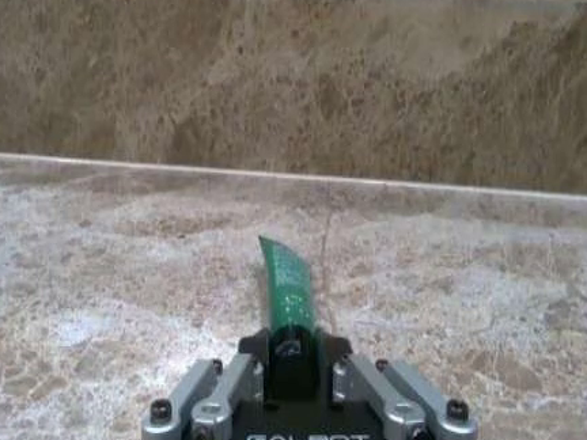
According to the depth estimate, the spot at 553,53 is 35.9 centimeters from the camera.
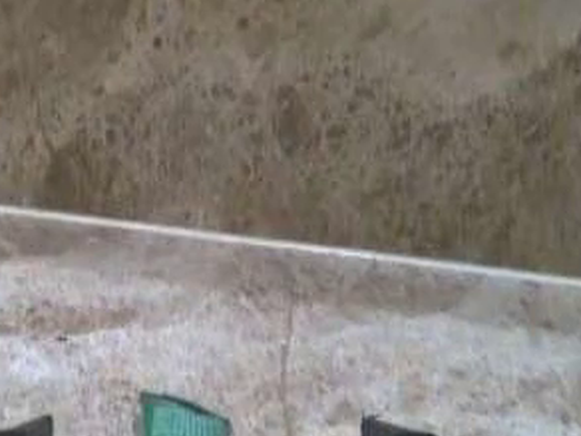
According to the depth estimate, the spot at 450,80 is 36.4 centimeters from the camera.
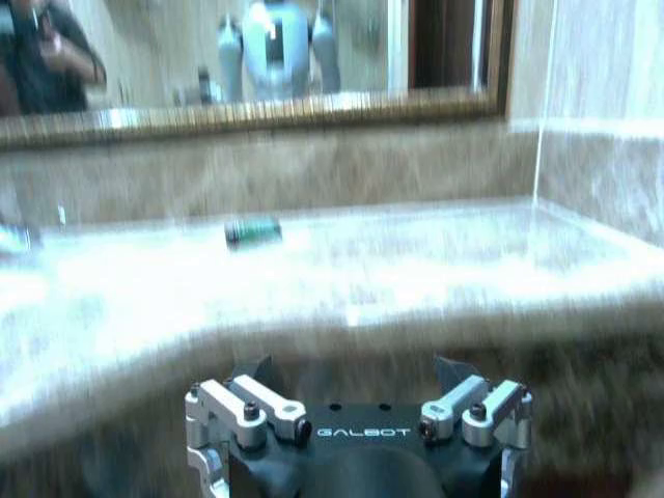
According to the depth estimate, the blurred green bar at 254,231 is 59.9 centimeters from the camera.
